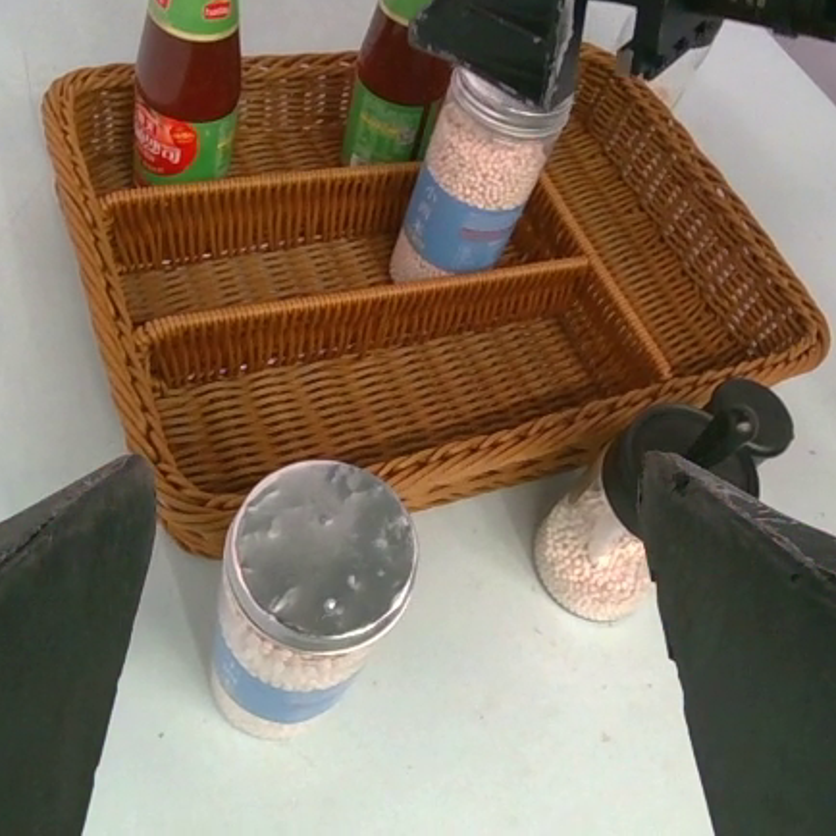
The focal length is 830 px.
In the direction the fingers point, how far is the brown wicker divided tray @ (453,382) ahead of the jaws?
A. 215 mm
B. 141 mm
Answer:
A
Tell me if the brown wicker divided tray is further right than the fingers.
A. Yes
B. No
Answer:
A
